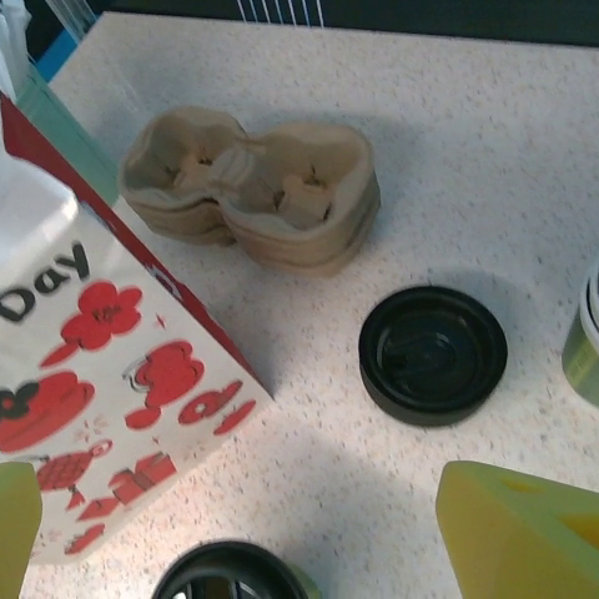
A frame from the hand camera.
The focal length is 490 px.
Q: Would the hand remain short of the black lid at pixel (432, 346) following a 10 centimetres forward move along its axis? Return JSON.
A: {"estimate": true}
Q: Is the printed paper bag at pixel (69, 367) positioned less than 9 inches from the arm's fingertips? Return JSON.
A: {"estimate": true}
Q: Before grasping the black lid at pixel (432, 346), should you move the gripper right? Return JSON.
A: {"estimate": true}
